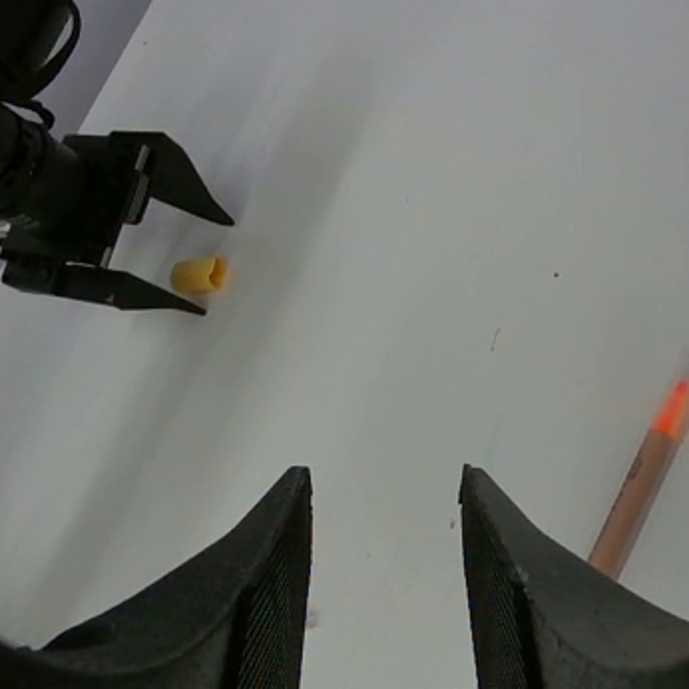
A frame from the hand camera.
Prompt: How far is the orange highlighter at (674, 415) from the end effector fingertips?
Response: That's about 221 millimetres.

